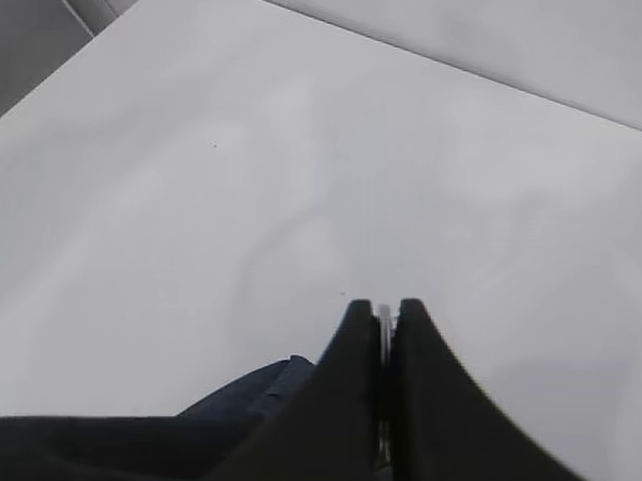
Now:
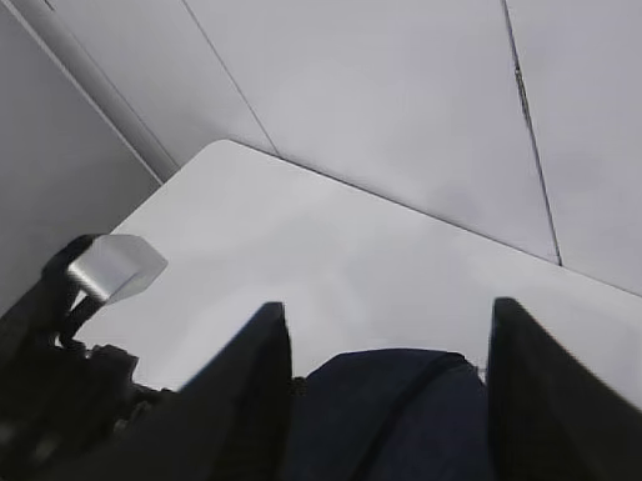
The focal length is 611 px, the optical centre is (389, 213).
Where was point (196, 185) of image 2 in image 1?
[143, 31]
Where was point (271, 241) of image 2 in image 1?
[249, 106]
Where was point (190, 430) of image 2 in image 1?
on the gripper
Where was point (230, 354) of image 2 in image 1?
on the gripper
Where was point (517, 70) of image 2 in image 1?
out of view
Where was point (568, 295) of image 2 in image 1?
out of view
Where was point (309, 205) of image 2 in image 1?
[302, 59]
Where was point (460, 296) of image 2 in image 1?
[531, 186]
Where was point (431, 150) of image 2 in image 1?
out of view
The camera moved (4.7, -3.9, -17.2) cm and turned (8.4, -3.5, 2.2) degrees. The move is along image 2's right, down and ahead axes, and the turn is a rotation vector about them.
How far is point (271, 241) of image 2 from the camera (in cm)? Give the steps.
Same point in image 1: (249, 106)
Lens distortion: small
Corrected for the turn = (249, 106) rotated by (-8.4, 3.5, -2.2) degrees = (287, 202)
Disparity in y = 202 - 241 = -39 px
Pixels from centre = 202 - 213 = -11 px
Depth = (focal length · move down - pixels from centre · move ahead) / disparity = (611 · (-3.9) - (-11) · (-17.2)) / (-39) = (-2382.9 - 189.2) / (-39) = -2572.1 / (-39) = 66.0 cm
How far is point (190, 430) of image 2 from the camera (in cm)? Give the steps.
Same point in image 1: it moves with the camera, so can't triangulate
Estimated depth ≈ 7.7 cm
